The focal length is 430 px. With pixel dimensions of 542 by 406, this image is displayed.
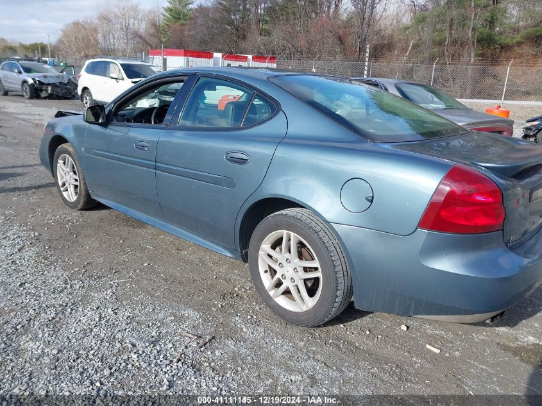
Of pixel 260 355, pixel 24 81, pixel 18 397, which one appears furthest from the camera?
pixel 24 81

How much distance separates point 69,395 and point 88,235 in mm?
2179

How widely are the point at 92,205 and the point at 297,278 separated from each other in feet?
9.38

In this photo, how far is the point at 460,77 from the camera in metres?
22.0

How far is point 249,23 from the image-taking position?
43438mm

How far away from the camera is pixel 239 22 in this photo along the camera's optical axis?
44.1 meters

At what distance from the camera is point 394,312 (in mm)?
2398

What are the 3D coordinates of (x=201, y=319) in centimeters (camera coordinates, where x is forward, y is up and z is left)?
(277, -75, 45)

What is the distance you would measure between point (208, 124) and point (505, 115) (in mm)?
9831

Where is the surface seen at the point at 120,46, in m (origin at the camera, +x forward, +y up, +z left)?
(61.34, 22.24, 21.42)

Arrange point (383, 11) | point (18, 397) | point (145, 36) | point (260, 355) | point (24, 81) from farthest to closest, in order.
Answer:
point (145, 36)
point (383, 11)
point (24, 81)
point (260, 355)
point (18, 397)

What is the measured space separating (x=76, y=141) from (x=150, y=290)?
202 cm

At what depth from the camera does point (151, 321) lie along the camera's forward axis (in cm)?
272

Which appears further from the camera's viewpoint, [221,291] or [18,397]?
[221,291]

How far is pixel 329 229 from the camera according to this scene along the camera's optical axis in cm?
245

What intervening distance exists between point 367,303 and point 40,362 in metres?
1.81

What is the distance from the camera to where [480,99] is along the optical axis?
71.4 ft

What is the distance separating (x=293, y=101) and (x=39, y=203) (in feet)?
11.7

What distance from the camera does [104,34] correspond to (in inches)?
2405

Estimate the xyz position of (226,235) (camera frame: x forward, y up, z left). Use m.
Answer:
(3.04, -0.23, 0.31)

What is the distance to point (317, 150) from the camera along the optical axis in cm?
252

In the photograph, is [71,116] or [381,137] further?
[71,116]

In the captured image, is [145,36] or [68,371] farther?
[145,36]
